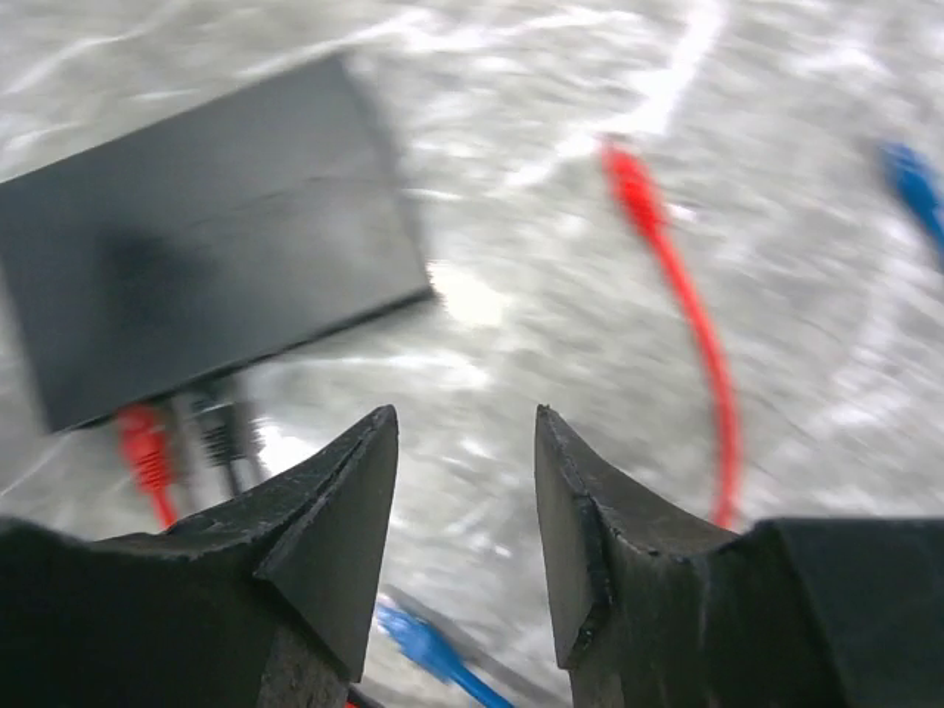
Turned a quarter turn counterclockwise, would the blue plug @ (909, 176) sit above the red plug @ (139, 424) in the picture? Yes.
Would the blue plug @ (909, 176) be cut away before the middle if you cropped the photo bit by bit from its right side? Yes.
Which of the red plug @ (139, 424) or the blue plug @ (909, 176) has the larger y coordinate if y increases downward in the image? The red plug.
